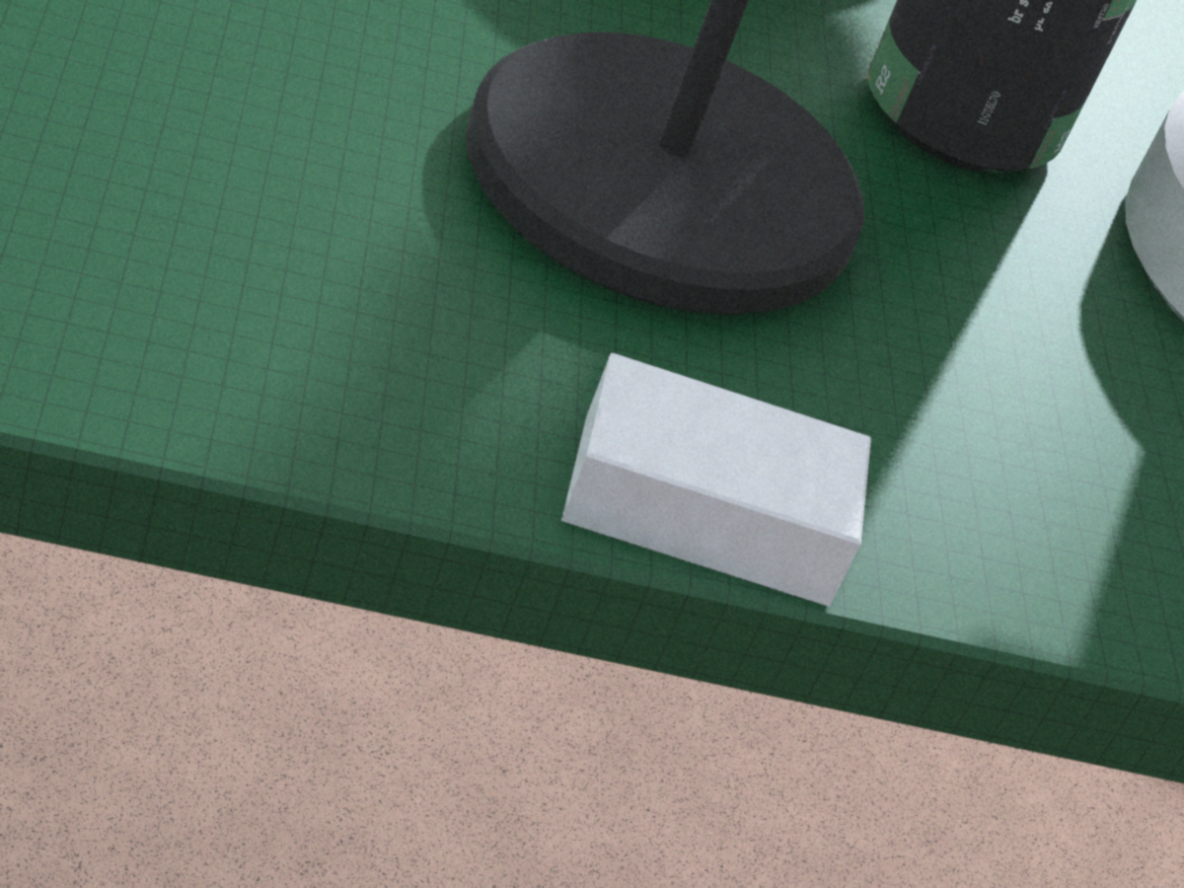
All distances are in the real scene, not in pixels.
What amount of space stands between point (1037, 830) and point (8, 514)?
1434 mm

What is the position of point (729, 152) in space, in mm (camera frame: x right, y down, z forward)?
(37, -78, 648)

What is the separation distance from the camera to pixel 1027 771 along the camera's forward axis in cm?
189.7

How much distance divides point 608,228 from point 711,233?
0.029m

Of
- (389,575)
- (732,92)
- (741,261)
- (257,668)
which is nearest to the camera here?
(389,575)

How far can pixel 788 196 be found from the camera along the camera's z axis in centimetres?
64.0

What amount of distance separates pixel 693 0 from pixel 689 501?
0.244 meters

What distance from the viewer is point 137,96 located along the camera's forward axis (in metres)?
0.615

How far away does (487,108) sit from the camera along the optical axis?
0.631 metres

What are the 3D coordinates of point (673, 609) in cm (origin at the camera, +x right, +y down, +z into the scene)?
(1.8, 3.7, 54.4)

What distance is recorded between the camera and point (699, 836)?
69.00 inches

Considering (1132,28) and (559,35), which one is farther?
(1132,28)

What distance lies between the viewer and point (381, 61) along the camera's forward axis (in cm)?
65.8

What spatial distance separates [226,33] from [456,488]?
173 millimetres

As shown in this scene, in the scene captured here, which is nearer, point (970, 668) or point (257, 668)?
point (970, 668)

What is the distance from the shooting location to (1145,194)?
68.9 centimetres

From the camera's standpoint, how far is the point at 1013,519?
59.0 centimetres

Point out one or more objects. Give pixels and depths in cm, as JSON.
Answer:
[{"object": "box", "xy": [720, 481], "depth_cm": 53.5}]
